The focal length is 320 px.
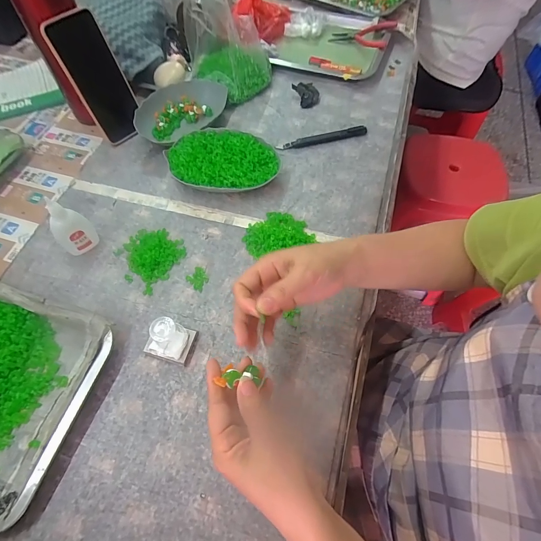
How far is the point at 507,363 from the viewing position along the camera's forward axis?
0.225 metres

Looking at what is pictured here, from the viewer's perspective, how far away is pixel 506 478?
0.700ft

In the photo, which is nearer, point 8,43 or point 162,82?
point 162,82

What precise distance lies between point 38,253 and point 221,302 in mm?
263

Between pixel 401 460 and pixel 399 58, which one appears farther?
pixel 399 58

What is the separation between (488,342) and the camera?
9.87 inches

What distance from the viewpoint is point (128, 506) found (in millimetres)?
277

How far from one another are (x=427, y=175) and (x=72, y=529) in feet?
3.196

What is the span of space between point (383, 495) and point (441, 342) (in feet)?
0.676

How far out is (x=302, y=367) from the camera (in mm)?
348

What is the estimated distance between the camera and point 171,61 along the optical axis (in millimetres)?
590

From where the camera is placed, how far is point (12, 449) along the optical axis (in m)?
0.294

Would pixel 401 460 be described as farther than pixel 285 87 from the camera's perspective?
No

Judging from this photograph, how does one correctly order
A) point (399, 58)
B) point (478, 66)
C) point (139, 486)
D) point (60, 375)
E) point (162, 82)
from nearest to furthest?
point (139, 486), point (60, 375), point (162, 82), point (399, 58), point (478, 66)

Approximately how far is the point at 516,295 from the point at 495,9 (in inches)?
36.93

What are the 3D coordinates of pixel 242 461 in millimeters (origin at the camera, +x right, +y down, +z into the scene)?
(-22, 144, 229)

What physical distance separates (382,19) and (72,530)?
3.093ft

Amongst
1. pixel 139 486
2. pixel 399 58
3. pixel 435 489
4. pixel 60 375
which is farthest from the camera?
pixel 399 58

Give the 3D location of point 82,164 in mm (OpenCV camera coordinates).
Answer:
(-302, -168, 501)

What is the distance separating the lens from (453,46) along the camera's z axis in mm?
940

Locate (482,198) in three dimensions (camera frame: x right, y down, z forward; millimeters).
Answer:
(553, -185, 879)

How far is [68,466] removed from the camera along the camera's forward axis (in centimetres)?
29.1

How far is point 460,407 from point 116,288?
0.383 metres
